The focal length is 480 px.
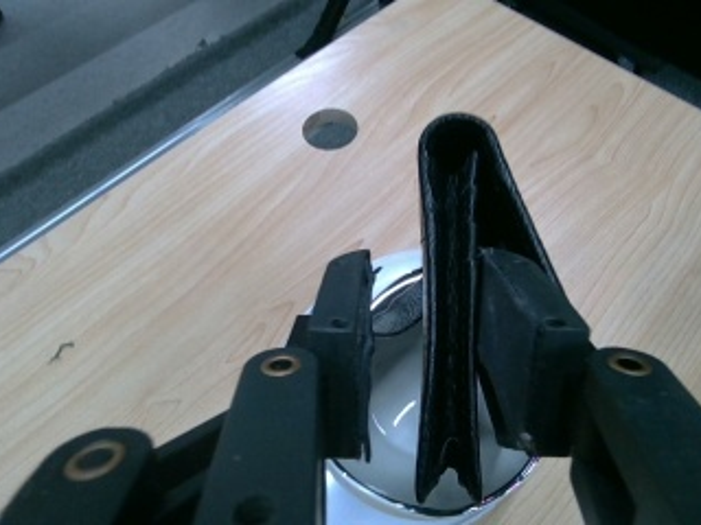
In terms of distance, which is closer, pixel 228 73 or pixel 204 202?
pixel 204 202

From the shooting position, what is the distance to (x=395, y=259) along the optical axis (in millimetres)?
234

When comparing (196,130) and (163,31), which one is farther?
(163,31)

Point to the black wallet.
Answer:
(456, 285)

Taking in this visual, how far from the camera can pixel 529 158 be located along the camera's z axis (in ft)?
1.303

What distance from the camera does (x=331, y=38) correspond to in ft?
4.613

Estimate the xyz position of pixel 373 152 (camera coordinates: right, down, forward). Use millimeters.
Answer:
(20, -96, 411)

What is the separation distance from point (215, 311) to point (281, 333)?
5.2 centimetres

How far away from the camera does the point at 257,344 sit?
33.4cm

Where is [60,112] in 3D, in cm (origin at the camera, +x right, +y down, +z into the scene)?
(-76.8, -39.9, 130.3)

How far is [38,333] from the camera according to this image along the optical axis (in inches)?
13.76

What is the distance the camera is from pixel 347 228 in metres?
0.375

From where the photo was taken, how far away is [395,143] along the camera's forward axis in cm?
41.4

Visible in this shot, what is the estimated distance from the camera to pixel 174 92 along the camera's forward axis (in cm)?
131.7

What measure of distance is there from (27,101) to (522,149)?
141.3 cm

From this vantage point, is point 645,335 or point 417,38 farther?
point 417,38

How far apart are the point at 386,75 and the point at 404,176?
0.122 m

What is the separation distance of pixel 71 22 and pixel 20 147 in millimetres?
486
